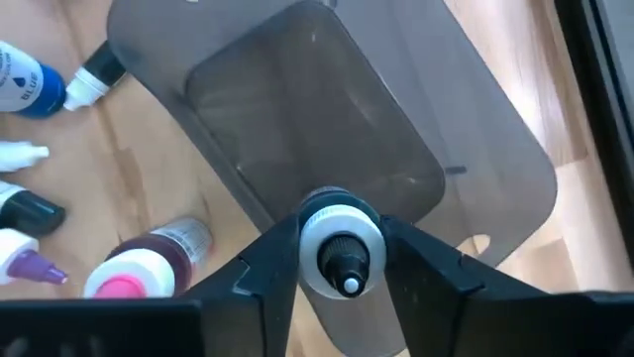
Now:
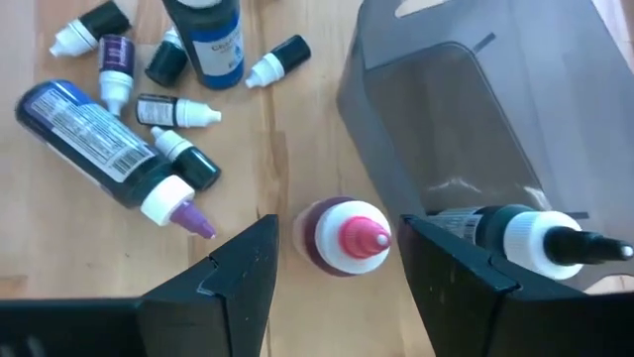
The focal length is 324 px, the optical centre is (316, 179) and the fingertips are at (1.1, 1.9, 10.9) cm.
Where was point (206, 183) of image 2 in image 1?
[49, 226]
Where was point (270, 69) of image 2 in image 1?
[87, 86]
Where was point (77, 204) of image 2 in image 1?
out of view
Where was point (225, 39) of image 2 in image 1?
out of view
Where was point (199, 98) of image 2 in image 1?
[22, 134]
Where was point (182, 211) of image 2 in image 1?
[20, 264]
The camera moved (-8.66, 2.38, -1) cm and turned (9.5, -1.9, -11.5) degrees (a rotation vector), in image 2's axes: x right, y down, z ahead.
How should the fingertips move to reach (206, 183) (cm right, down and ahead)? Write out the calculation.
Same point in image 1: (49, 226)
Lens distortion: small
Without the rotation = (49, 226) rotated by (-9.5, 1.9, 11.5) degrees = (51, 226)
Disparity in x = 51 - 206 = -155 px
Pixels from centre = 51 - 316 = -265 px
Depth = (focal length × move right - pixels from centre × move ahead) / disparity = (324 × (-8.66) - (-265) × (-1)) / (-155) = (-2805.84 - 265) / (-155) = -3070.84 / (-155) = 19.8 cm
Right of the camera = (x - centre x) × depth / focal length = (206 - 316) × 19.8 / 324 = -6.7 cm
Down from the camera = (y - centre y) × depth / focal length = (183 - 179) × 19.8 / 324 = 0.2 cm
Offset = (right, down, depth) - fingertips = (-6.7, 0.2, 19.8) - (1.1, 1.9, 10.9) = (-7.8, -1.7, 8.9) cm
Would the fingertips close on that exact spot? no
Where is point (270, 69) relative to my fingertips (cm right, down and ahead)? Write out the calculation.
Same point in image 1: (87, 86)
Lens distortion: small
Without the rotation = (87, 86) rotated by (-9.5, 1.9, 11.5) degrees = (128, 104)
Disparity in x = 128 - 270 = -142 px
Pixels from centre = 128 - 316 = -188 px
Depth = (focal length × move right - pixels from centre × move ahead) / disparity = (324 × (-8.66) - (-188) × (-1)) / (-142) = (-2805.84 - 188) / (-142) = -2993.84 / (-142) = 21.1 cm
Right of the camera = (x - centre x) × depth / focal length = (270 - 316) × 21.1 / 324 = -3.0 cm
Down from the camera = (y - centre y) × depth / focal length = (69 - 179) × 21.1 / 324 = -7.2 cm
Offset = (right, down, depth) - fingertips = (-3.0, -7.2, 21.1) - (1.1, 1.9, 10.9) = (-4.1, -9.1, 10.2) cm
Would the fingertips close on that exact spot? no
